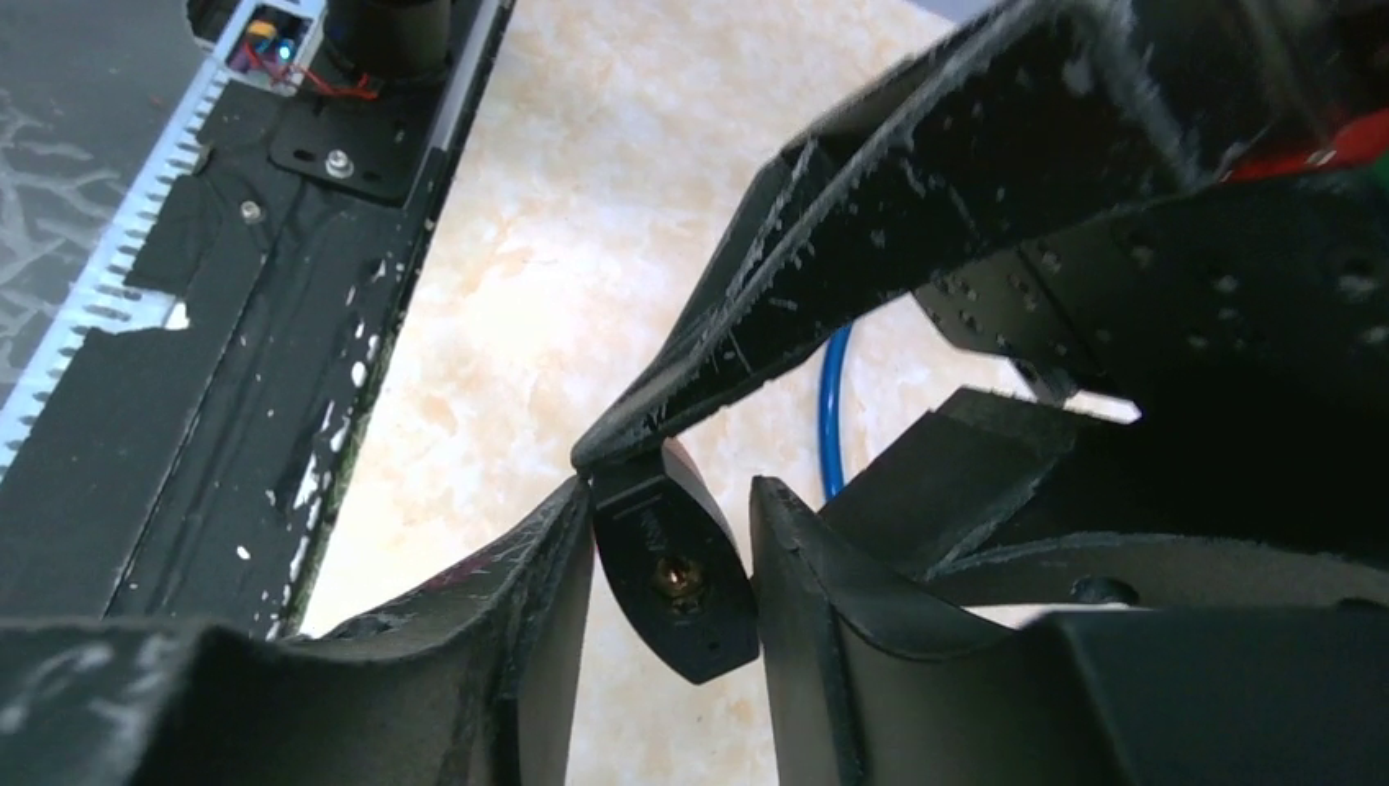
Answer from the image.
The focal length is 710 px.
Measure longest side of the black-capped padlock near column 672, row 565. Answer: 4.6 centimetres
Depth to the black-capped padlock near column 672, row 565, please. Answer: 13.0 centimetres
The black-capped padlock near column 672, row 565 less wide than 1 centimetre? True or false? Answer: False
